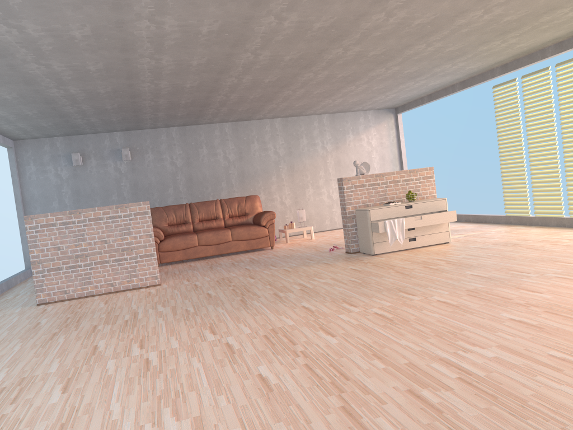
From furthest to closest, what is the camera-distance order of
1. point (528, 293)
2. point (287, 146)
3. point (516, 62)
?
point (287, 146), point (516, 62), point (528, 293)

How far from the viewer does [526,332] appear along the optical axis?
2.87 metres

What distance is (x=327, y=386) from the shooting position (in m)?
2.47

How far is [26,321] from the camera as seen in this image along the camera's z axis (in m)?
4.96

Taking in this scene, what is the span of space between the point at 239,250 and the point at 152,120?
2.75 metres

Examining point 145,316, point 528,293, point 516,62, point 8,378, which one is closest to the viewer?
point 8,378

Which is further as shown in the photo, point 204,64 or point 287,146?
point 287,146

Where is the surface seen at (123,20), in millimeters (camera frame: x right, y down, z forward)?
(-1290, -1533, 3924)

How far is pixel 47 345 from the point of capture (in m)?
3.94

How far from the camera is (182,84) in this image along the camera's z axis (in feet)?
20.7

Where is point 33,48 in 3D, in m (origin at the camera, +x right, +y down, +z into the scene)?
(-2.20, -1.44, 4.31)

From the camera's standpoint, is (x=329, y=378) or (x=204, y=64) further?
(x=204, y=64)

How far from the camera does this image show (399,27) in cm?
500

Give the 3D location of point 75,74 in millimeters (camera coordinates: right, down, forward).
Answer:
(-2224, -1486, 5240)

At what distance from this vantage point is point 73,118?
25.0 feet

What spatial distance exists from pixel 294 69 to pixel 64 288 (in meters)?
3.85

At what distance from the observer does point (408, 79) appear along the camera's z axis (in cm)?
779

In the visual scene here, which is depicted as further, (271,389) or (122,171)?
(122,171)

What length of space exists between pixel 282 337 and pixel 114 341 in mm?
1358

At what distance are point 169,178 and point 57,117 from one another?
8.76ft

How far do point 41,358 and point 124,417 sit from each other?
1.56m

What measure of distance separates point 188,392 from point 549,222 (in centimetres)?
627

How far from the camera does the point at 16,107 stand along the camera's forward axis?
21.1 feet
